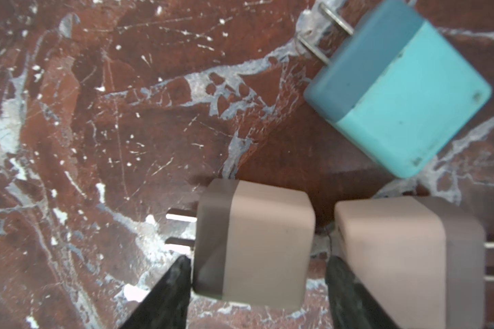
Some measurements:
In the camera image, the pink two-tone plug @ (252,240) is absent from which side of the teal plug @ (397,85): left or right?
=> right
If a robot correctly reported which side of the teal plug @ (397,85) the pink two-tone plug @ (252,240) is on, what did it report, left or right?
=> left
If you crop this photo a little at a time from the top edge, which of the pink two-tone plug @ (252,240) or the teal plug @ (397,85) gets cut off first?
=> the teal plug
